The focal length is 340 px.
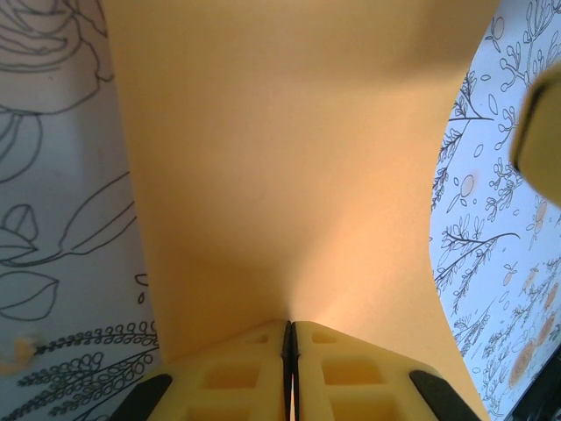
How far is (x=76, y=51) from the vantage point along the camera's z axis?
0.166ft

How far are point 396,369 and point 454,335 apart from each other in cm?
12.3

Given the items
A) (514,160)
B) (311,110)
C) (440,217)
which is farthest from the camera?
(440,217)

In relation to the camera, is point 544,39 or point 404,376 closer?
point 404,376

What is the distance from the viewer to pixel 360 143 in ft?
0.295

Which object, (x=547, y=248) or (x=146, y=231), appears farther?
(x=547, y=248)

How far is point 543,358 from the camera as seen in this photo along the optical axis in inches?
11.82

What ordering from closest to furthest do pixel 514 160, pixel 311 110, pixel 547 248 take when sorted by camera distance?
pixel 514 160 → pixel 311 110 → pixel 547 248

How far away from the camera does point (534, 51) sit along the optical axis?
0.134 m

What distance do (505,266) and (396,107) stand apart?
0.136 meters

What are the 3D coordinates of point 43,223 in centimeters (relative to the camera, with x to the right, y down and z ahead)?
(-3.8, 0.2, 5.4)

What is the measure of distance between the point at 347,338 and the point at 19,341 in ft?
0.205

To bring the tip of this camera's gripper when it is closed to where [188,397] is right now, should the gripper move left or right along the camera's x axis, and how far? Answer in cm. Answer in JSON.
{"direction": "left", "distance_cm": 1.8}

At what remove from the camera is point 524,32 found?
12.6cm

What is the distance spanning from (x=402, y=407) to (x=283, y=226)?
0.144ft

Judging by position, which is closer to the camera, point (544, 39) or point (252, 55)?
point (252, 55)

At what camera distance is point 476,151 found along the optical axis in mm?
129

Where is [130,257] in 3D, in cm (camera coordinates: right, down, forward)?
(-2.9, 0.9, 6.4)

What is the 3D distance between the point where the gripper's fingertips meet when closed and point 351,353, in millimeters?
27

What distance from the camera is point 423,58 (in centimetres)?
9.5

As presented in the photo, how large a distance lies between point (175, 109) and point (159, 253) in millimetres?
27

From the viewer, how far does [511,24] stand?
119mm

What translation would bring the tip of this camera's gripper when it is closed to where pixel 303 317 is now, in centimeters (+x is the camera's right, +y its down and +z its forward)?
(0.4, -0.4, 0.3)

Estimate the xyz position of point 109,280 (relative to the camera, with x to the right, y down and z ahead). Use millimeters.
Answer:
(-32, 13, 62)

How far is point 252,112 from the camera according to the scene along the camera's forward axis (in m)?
0.069

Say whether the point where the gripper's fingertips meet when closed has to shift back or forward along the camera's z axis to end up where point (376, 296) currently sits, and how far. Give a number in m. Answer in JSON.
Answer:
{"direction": "forward", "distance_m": 0.021}
